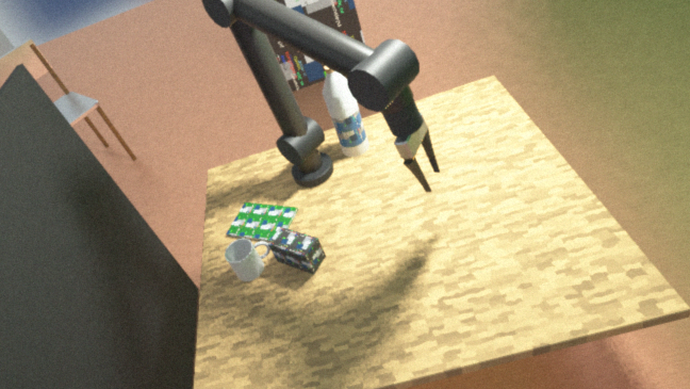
In this image, the depth of the bottle @ 344,114 is roughly 1.44 meters.
The box @ 297,249 lies at roughly 1.25 meters from the camera.
Measured from the camera, the closer of the surface at 370,59 and the book @ 261,221 is the surface at 370,59.
Checking the surface at 115,219 against the surface at 10,216, the one with less depth is the surface at 10,216.
Between the surface at 197,225 and the surface at 288,154, the lens is nearest to the surface at 288,154.
